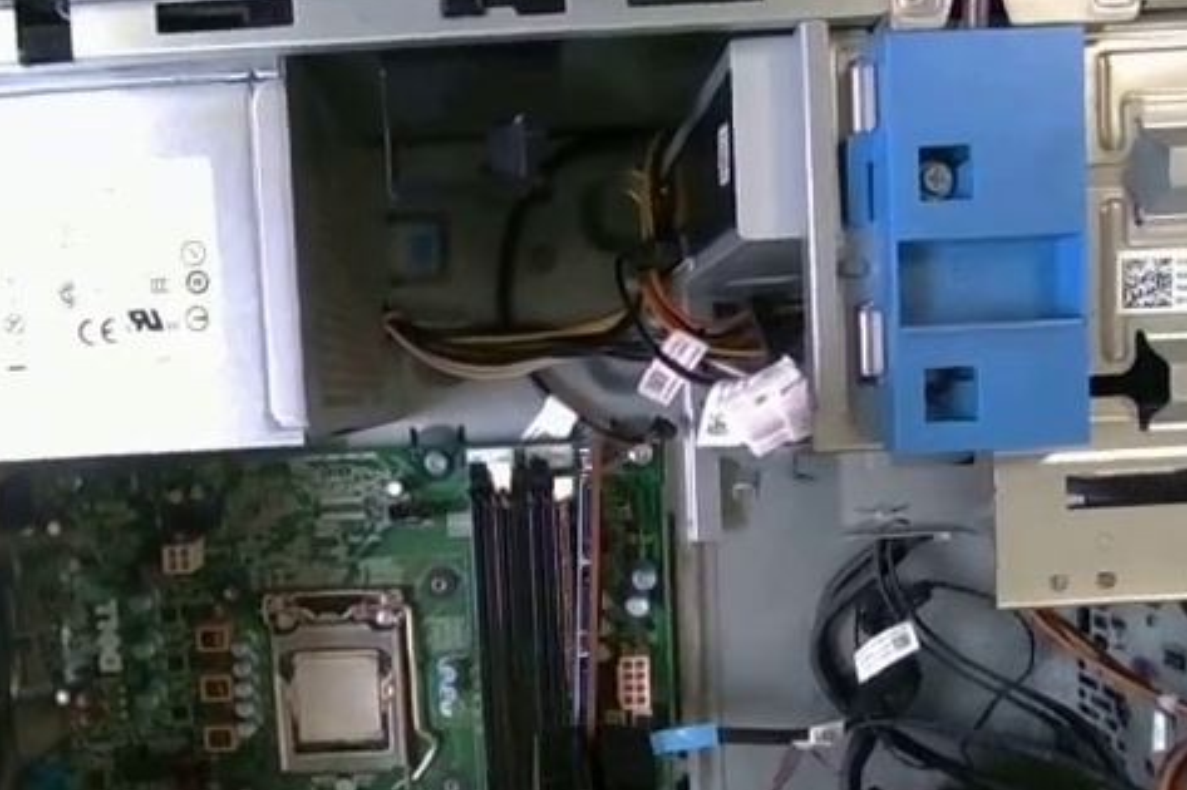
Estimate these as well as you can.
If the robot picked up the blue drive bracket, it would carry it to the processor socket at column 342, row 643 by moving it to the left in the frame.
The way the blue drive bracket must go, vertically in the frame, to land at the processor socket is down.
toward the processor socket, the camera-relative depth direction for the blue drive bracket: farther
